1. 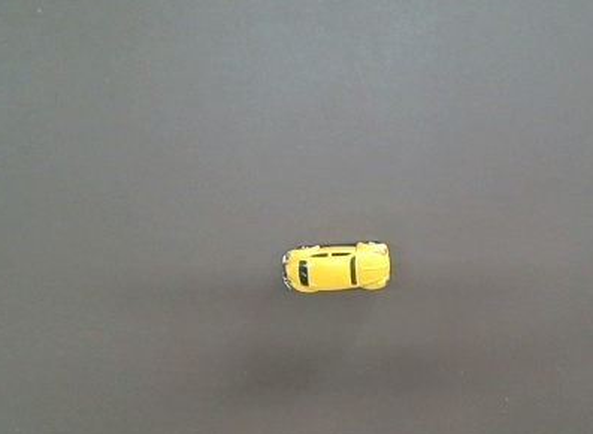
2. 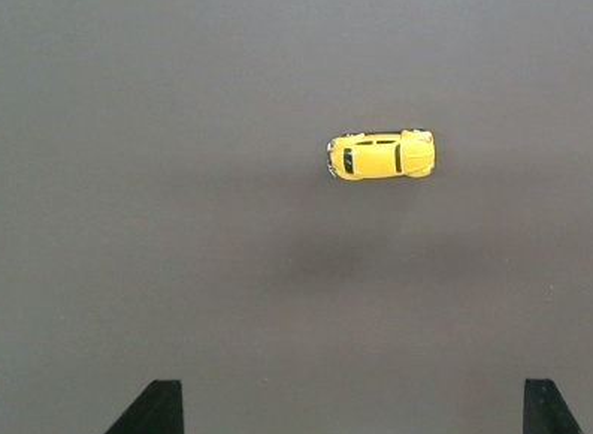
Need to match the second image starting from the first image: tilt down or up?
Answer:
down
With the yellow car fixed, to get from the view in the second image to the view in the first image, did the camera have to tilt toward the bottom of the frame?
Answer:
no
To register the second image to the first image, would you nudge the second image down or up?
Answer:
down
